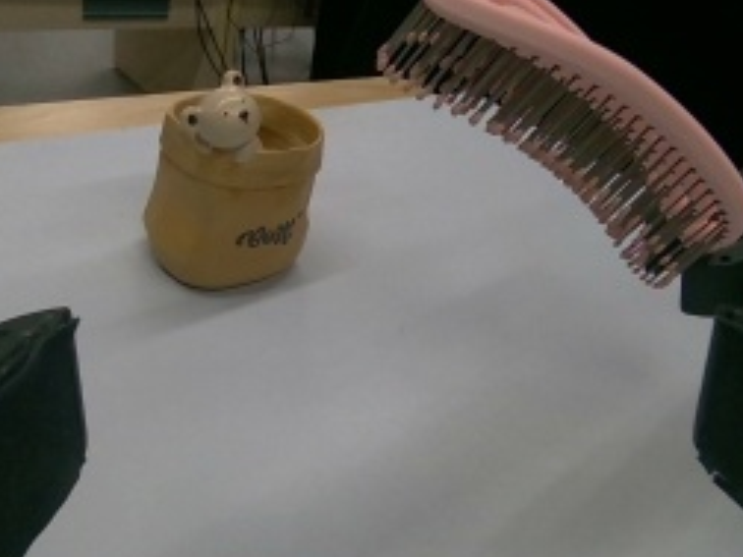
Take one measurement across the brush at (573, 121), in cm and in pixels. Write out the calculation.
Real size ≈ 3.2 cm
Edge pixels: (539, 164), (622, 60)
Size in pixels = √((622 - 539)² + (164 - 60)²) = 133 px
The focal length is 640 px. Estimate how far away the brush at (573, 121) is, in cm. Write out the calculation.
Distance from the camera = focal length × real size / size in pixels = 640 × 3.2 / 133 = 15.4 cm
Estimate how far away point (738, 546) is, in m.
0.265
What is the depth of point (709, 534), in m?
0.267
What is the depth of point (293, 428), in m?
0.266
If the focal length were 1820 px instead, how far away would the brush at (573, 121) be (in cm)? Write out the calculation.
Distance from the camera = focal length × real size / size in pixels = 1820 × 3.2 / 133 = 43.8 cm
